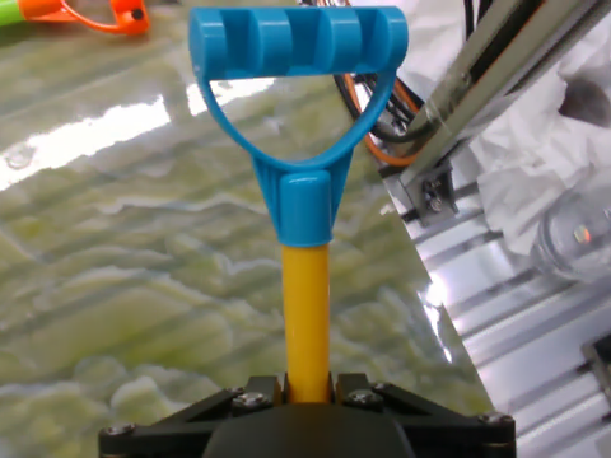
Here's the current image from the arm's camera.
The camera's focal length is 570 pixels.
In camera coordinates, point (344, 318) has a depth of 41.6cm.
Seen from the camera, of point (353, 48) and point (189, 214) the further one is point (189, 214).
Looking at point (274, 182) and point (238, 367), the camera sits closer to point (274, 182).
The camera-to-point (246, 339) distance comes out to 40.9cm.
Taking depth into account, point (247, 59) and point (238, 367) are 31.3cm apart.
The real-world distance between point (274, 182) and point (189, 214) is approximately 29.7cm.
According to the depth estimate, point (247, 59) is 12.3cm from the camera.
